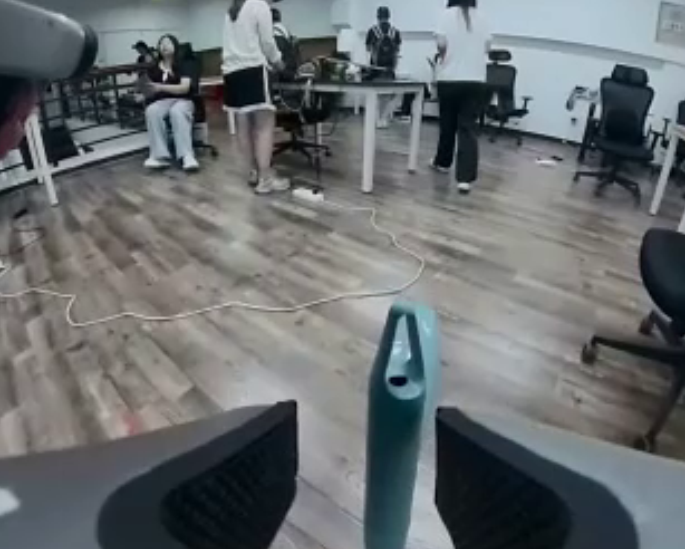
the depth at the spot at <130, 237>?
about 172.1 cm
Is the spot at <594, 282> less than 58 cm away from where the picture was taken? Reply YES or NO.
NO
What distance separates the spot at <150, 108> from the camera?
about 267.9 cm
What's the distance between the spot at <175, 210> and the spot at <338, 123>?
about 322.9 cm
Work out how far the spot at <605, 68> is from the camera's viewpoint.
about 301.0 cm
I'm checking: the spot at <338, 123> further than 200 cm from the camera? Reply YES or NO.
YES
